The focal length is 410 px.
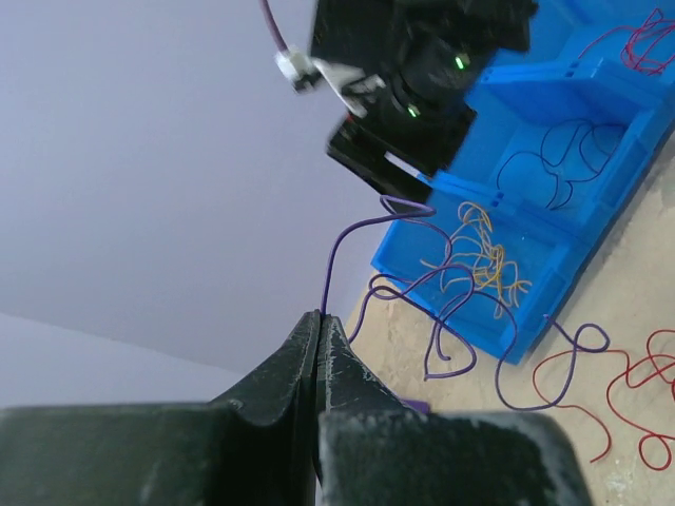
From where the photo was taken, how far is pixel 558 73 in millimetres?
437

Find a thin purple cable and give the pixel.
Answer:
(443,306)

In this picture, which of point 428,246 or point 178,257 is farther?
point 178,257

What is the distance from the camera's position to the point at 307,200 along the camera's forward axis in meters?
0.771

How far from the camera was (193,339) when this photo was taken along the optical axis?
0.780m

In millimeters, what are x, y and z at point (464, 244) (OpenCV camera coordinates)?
(182, -19, 622)

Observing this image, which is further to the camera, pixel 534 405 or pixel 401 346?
pixel 401 346

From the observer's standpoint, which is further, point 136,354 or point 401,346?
point 136,354

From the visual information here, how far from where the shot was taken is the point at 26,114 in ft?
1.931

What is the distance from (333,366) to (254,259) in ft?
2.284

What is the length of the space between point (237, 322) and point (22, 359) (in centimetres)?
33.8

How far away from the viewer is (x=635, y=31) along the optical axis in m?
0.505

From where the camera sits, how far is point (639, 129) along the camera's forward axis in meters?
0.401

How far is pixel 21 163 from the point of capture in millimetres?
604

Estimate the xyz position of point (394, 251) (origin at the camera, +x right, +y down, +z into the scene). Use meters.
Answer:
(0.075, -0.007, 0.614)

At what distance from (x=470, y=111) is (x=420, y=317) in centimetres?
37.4

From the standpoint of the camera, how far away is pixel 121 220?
26.57 inches

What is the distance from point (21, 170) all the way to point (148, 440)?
0.754m
